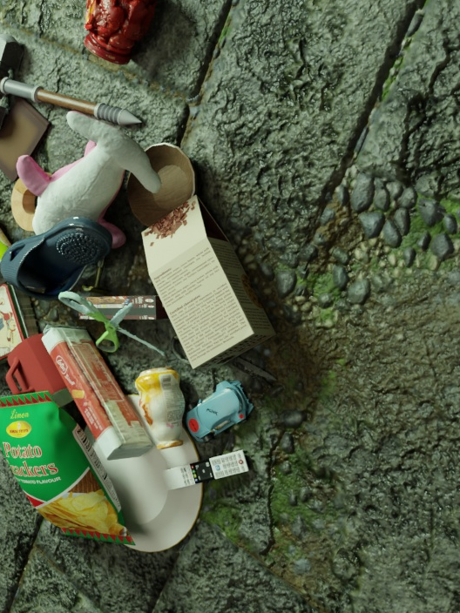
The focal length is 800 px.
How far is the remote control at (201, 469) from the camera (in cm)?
107.4
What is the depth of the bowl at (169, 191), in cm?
109.7
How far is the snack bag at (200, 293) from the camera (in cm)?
103.6
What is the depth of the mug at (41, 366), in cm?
121.0
